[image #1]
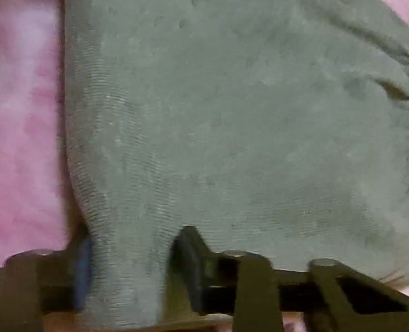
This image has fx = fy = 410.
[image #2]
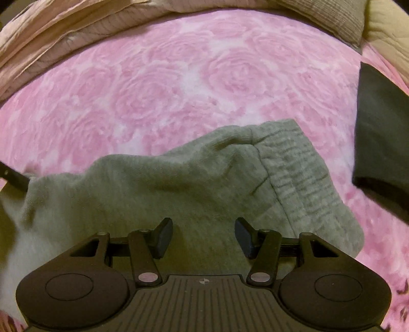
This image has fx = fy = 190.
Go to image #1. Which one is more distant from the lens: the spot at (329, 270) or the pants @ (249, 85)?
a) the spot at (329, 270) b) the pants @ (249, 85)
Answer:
b) the pants @ (249, 85)
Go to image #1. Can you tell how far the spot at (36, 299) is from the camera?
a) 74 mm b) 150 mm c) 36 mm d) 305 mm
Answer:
a) 74 mm
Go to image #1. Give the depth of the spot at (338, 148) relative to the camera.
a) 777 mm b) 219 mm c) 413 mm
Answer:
b) 219 mm
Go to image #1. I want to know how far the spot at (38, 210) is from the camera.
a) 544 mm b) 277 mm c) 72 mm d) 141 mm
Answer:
d) 141 mm
